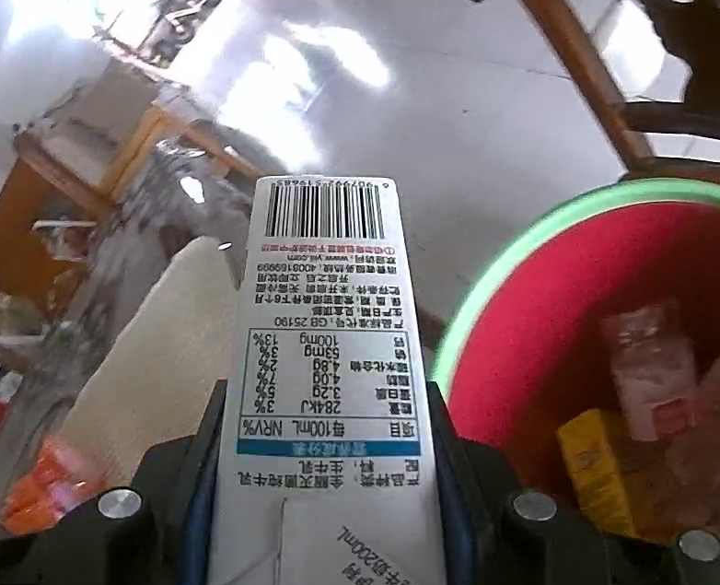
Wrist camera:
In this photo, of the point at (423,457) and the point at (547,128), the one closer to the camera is the point at (423,457).
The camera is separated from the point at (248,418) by 0.097 m.
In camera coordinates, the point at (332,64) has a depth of 2.470 m.
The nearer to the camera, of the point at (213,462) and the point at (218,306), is the point at (213,462).
